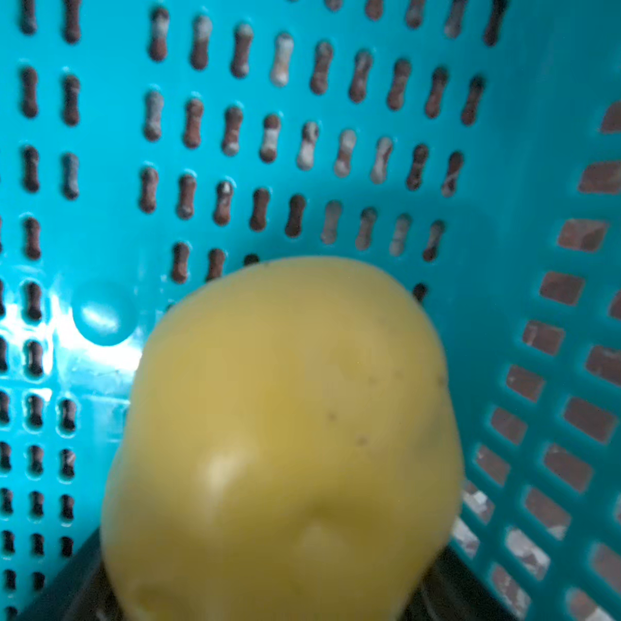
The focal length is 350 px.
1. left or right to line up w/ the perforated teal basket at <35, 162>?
From the hand's current position, the perforated teal basket at <35, 162> is to the left.
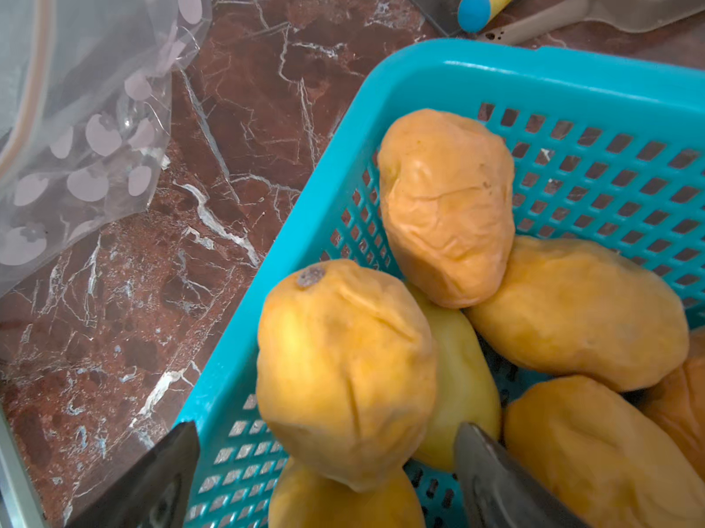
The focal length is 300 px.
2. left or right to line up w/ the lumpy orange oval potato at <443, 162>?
From the hand's current position, the lumpy orange oval potato at <443, 162> is to the right.
